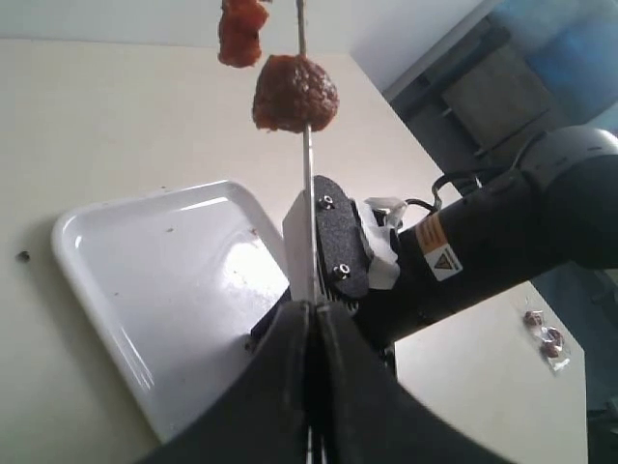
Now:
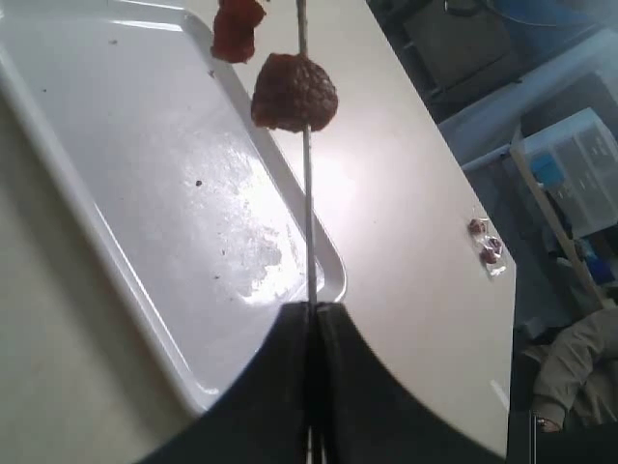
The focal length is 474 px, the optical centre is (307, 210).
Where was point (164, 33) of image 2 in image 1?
[213, 206]
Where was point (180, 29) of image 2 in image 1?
[226, 199]
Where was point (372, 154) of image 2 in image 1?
hidden
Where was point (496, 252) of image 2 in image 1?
[557, 345]
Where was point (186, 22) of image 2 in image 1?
[232, 193]
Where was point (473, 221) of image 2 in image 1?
[528, 314]
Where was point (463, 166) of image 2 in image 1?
hidden
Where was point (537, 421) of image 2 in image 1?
out of view
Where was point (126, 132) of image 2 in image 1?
[184, 314]
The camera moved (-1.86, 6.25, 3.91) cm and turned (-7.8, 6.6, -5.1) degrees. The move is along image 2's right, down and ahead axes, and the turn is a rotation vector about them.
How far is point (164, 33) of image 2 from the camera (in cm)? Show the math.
In image 1: (213, 206)
Lens distortion: small
With the camera's turn undone = (213, 206) rotated by (7.8, -6.6, 5.1) degrees = (157, 129)
Parallax in y = 129 − 33 = 96 px
Pixels from centre = 129 − 210 = -81 px
Depth = (focal length × move down − pixels from centre × move ahead) ÷ parallax = (474 × 6.25 − (-81) × 3.91) ÷ 96 = (2962.5 − (-316.71)) ÷ 96 = 3279.21 ÷ 96 = 34.2 cm
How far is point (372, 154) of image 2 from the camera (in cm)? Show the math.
In image 1: hidden, so can't triangulate
Depth by eye ≈ 57.0 cm
